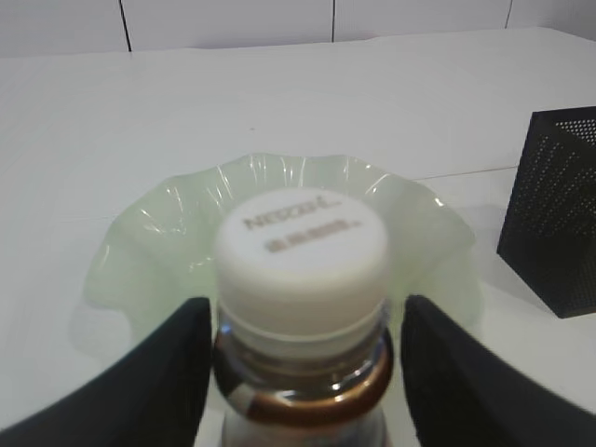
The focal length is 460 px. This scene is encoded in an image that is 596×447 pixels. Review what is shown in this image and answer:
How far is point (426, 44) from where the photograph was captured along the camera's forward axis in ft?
3.117

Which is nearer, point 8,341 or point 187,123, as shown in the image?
point 8,341

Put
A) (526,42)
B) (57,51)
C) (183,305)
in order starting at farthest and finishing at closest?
(526,42) → (57,51) → (183,305)

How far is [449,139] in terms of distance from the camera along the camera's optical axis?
0.529 meters

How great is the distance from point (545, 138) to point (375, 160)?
8.42 inches

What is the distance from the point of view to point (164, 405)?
0.084 metres

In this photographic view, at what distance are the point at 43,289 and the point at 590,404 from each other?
0.336 metres

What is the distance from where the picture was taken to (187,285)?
1.012 ft

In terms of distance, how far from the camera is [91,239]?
1.188 ft

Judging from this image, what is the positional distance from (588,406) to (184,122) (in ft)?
1.632

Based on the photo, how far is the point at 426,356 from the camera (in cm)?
9.8

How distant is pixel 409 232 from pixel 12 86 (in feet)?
2.261

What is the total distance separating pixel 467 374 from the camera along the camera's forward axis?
3.16 inches

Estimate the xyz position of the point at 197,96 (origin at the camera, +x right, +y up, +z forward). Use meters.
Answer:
(-0.147, 0.164, 0.670)

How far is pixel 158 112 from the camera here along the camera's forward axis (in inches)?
24.15

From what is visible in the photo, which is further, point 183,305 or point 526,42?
point 526,42

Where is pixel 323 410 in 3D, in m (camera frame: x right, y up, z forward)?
(0.005, -0.038, 0.086)
